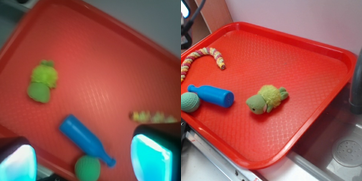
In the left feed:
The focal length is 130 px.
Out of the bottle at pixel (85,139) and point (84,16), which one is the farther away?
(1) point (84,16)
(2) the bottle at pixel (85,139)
(1) point (84,16)
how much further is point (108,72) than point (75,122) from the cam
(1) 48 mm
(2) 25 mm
(1) 48 mm
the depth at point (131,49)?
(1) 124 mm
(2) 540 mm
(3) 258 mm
(3) 258 mm
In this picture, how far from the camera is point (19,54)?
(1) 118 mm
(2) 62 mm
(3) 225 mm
(3) 225 mm
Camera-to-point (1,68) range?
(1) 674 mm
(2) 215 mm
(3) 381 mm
(2) 215 mm
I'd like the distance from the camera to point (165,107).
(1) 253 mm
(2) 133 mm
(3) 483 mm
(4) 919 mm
(1) 253 mm
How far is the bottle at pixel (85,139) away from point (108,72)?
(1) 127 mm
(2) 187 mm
(1) 127 mm
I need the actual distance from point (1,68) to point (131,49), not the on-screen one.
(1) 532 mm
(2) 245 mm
(2) 245 mm
